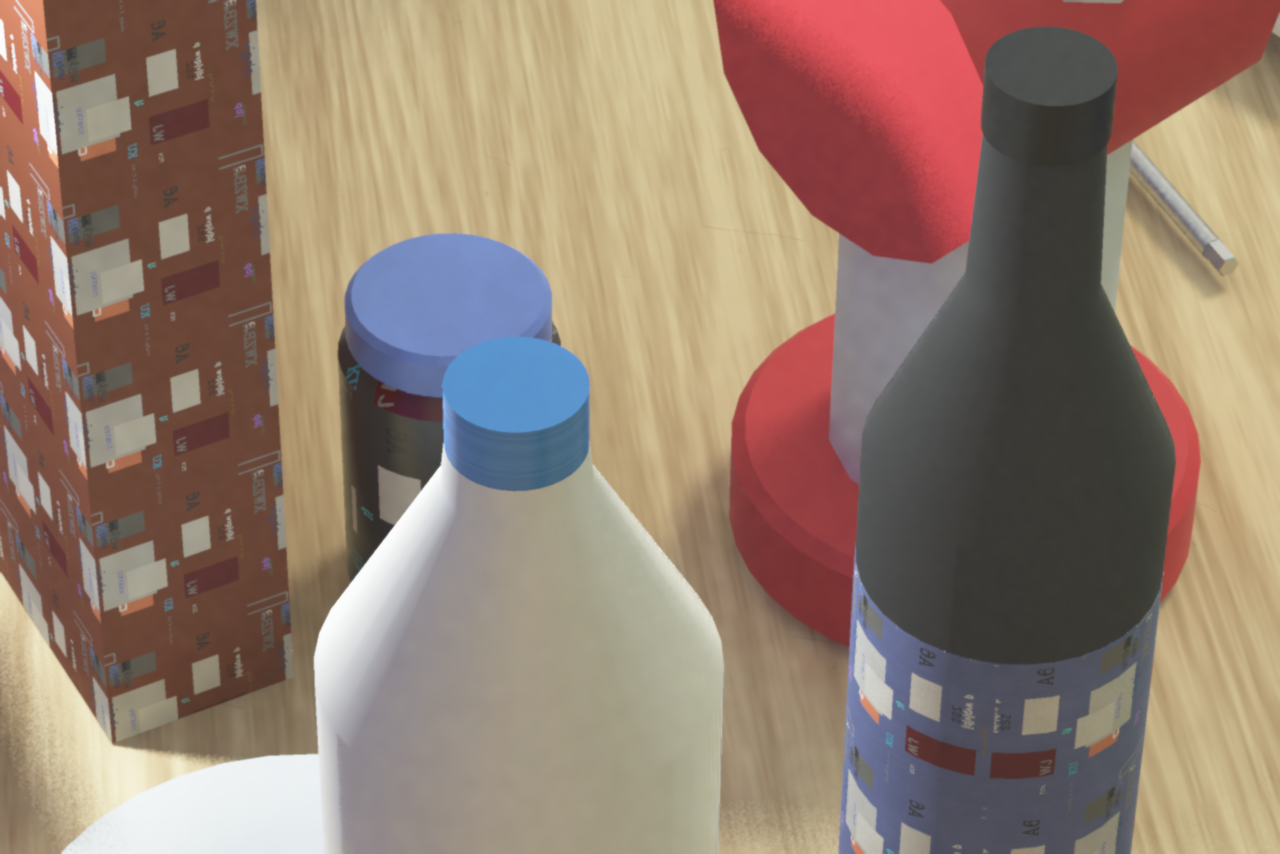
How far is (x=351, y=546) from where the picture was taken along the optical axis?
52.04 inches

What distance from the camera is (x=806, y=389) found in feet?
4.452

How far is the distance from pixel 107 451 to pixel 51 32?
140mm

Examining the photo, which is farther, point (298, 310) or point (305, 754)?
point (298, 310)

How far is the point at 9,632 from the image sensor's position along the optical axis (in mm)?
1326

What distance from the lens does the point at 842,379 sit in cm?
131.5

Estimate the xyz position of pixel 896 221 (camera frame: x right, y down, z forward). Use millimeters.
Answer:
(68, -55, 1224)

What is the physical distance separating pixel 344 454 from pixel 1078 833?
0.263m

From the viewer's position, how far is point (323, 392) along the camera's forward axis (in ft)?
4.617

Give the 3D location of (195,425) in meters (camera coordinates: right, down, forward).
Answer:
(-0.119, 0.000, 1.233)

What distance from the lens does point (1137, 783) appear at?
3.836 ft

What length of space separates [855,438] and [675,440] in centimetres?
9.2

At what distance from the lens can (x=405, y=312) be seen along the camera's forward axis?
1269 mm

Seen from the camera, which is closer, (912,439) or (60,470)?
(912,439)

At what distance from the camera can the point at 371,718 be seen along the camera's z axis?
0.961 m

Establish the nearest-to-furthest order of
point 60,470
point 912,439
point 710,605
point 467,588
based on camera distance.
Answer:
point 467,588 → point 912,439 → point 60,470 → point 710,605

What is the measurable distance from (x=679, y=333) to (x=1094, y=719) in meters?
0.336
